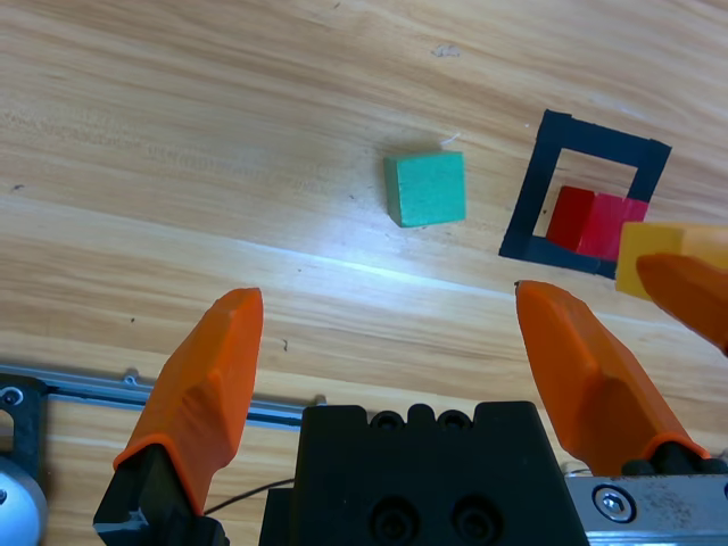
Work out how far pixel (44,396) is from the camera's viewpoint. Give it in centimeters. approximately 29.2 centimetres
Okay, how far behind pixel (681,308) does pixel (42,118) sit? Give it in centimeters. approximately 4.8 centimetres
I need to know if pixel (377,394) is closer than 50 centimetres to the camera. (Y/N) Y
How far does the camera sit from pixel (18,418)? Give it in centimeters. approximately 28.5 centimetres
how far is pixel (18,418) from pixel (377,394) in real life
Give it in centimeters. approximately 24.0 centimetres
